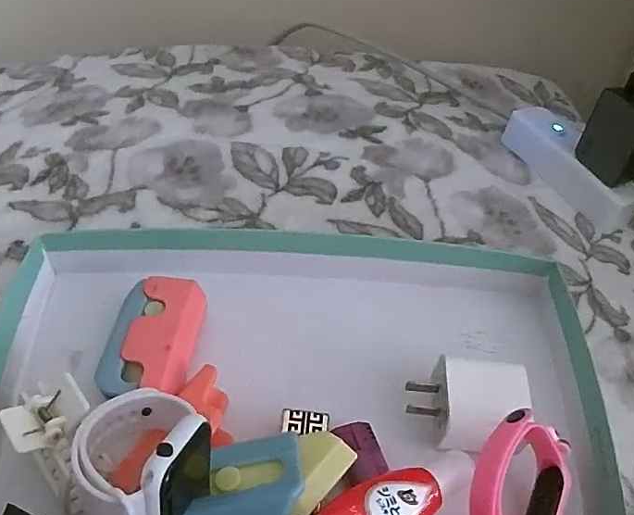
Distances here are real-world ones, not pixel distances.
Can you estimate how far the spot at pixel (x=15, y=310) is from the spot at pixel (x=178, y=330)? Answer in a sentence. A string stretched from the spot at pixel (x=178, y=330) to the spot at pixel (x=15, y=310) would measure 3.5 inches.
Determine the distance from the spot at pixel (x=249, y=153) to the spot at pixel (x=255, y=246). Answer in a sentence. The segment joining the spot at pixel (x=249, y=153) and the spot at pixel (x=255, y=246) has a length of 4.3 inches.
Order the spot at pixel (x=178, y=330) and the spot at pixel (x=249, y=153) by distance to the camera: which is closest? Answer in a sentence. The spot at pixel (x=178, y=330) and the spot at pixel (x=249, y=153) differ in depth, and the closer of them is the spot at pixel (x=178, y=330).
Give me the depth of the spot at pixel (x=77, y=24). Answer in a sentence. The distance from the camera to the spot at pixel (x=77, y=24) is 20.6 inches.
